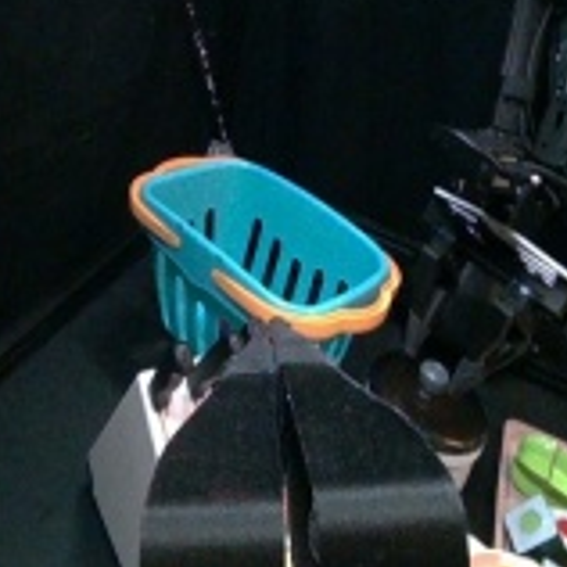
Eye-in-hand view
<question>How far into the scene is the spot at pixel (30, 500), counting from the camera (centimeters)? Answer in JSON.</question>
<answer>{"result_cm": 43.1}</answer>
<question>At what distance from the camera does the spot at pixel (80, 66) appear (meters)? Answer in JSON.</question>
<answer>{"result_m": 0.542}</answer>
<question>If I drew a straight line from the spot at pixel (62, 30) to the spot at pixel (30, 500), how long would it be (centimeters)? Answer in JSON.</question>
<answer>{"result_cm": 31.4}</answer>
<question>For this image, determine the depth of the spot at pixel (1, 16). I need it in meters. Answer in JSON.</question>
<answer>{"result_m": 0.429}</answer>
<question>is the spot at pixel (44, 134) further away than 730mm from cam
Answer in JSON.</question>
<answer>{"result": false}</answer>
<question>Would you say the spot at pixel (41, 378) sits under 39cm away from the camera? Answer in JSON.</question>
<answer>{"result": false}</answer>
